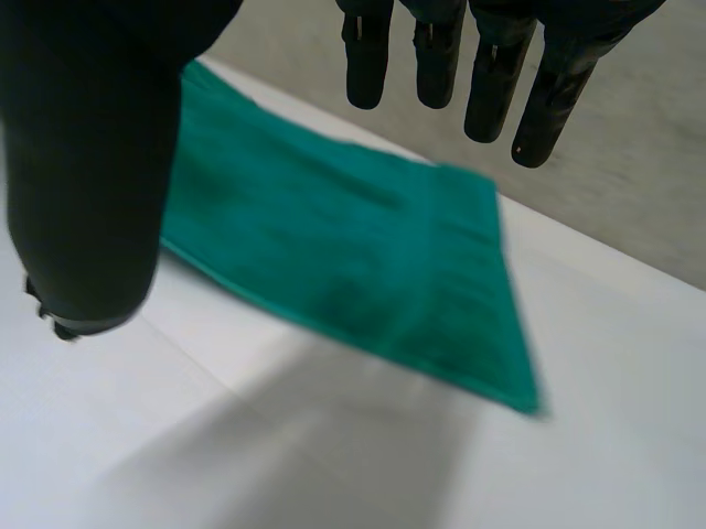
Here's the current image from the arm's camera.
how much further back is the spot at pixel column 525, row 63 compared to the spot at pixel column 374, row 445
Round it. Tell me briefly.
My estimate is 39 centimeters.
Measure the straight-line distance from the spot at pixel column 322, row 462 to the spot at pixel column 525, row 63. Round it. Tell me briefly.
approx 57 centimeters
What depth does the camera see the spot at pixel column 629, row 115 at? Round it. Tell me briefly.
It's about 52 centimeters away.
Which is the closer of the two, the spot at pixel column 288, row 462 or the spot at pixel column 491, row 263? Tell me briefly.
The spot at pixel column 288, row 462 is closer.
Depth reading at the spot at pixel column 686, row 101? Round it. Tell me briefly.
Estimated at 49 centimeters.
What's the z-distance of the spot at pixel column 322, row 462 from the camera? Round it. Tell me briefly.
Somewhere near 16 centimeters.
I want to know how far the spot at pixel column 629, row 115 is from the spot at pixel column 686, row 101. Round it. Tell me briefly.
Close to 6 centimeters.
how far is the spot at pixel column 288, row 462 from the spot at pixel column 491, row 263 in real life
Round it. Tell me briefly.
Around 26 centimeters, point to point.
